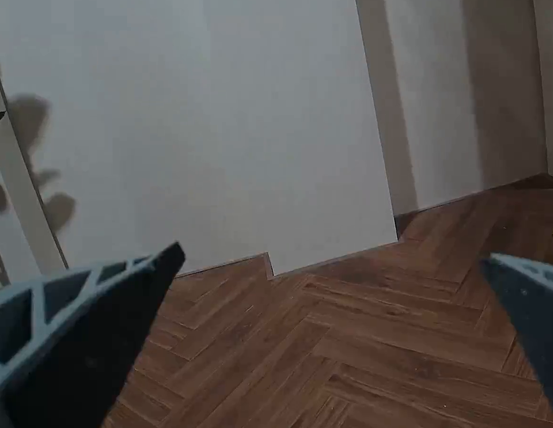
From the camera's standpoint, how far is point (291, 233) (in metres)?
1.726

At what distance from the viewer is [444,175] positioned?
1.900 m

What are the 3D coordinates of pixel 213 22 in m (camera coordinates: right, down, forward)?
(-0.215, -0.602, 1.424)

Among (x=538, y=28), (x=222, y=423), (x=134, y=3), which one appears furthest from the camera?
(x=538, y=28)

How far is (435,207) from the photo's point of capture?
75.12 inches

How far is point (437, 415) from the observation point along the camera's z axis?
1046 mm

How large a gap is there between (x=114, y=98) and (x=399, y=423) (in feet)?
4.537

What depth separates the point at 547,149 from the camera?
1.871m

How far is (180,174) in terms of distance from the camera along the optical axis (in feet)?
5.906

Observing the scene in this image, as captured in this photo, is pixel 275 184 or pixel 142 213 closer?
pixel 275 184

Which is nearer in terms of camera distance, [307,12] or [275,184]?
[307,12]

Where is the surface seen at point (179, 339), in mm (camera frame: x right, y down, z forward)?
(-310, 404, 1561)

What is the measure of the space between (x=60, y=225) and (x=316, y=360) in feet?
3.737

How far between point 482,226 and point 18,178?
169.9cm

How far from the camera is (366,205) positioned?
1.708 m

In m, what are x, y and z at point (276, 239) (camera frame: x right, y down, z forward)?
(-0.006, 0.100, 1.729)

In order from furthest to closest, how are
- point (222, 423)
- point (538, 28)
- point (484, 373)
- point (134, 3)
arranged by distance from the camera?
point (538, 28) → point (134, 3) → point (222, 423) → point (484, 373)

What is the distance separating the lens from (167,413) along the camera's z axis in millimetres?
1274

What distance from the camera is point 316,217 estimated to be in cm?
170.9

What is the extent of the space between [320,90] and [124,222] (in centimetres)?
92.0

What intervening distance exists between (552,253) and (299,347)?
2.826 ft

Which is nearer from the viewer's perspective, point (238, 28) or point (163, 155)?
point (238, 28)

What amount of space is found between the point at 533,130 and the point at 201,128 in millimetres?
1404
